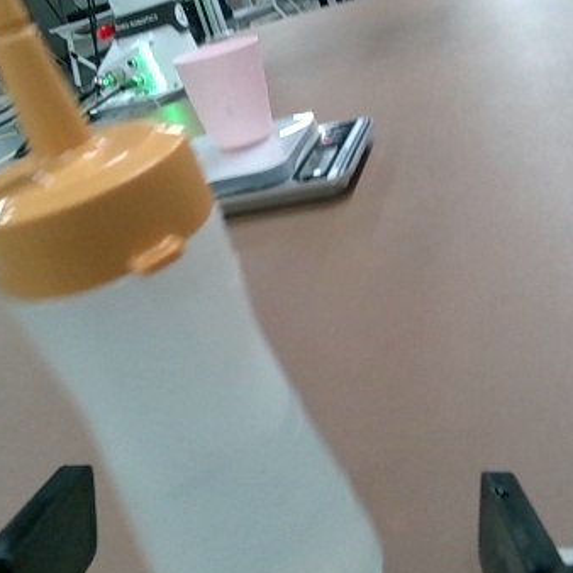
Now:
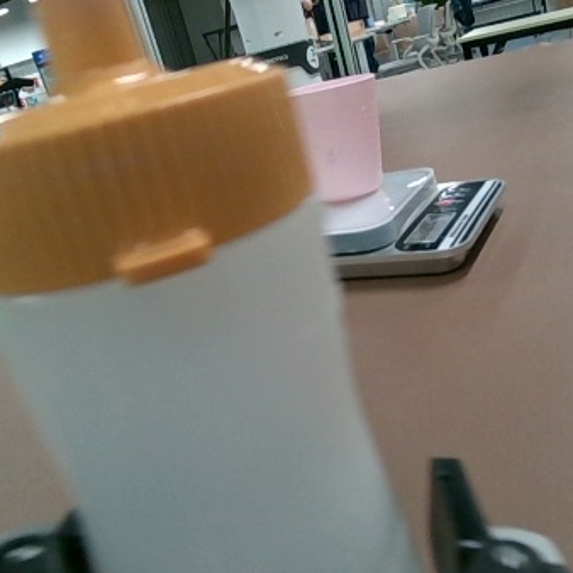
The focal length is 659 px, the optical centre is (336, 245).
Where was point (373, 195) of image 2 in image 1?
[268, 139]
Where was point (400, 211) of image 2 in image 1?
[292, 150]
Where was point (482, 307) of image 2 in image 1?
[367, 217]
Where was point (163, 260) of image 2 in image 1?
moved
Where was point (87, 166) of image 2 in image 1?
moved
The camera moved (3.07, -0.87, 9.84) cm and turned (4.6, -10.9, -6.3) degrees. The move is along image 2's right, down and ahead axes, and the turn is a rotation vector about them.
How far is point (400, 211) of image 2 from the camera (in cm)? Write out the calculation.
Match in image 1: (292, 150)
Lens distortion: small
With the camera's turn undone = (292, 150) rotated by (-4.6, 10.9, 6.3) degrees = (425, 206)
Parallax in x = 425 - 400 = 25 px
Pixels from centre = 425 - 336 = 89 px
Depth = (focal length * move right - pixels from centre * move ahead) / parallax = (659 * 3.07 - 89 * 9.84) / 25 = (2023.13 - 875.76) / 25 = 1147.37 / 25 = 45.9 cm
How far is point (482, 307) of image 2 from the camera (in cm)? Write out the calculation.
Match in image 1: (367, 217)
Lens distortion: small
With the camera's turn undone = (367, 217) rotated by (-4.6, 10.9, 6.3) degrees = (495, 281)
Parallax in y = 281 - 307 = -26 px
Pixels from centre = 281 - 245 = 36 px
Depth = (focal length * move down - pixels from centre * move ahead) / parallax = (659 * (-0.87) - 36 * 9.84) / (-26) = (-573.33 - 354.24) / (-26) = -927.57 / (-26) = 35.7 cm
